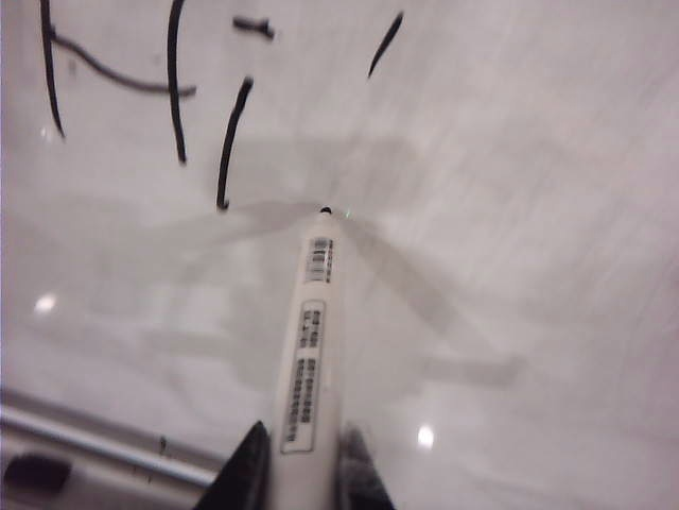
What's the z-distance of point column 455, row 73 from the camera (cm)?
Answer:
15.5 centimetres
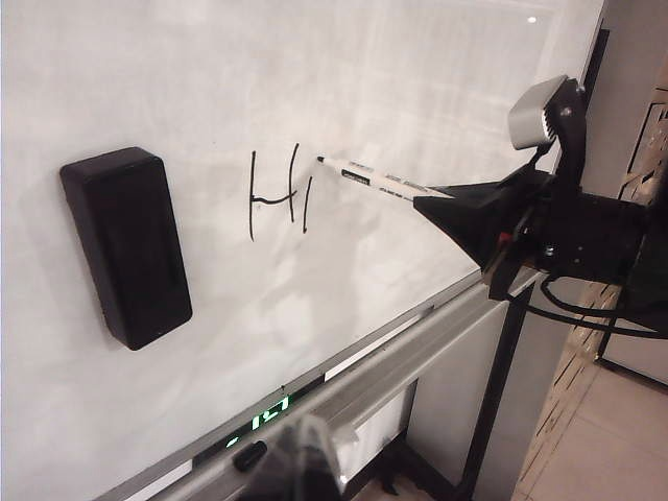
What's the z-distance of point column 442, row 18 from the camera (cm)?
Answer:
48.5 centimetres
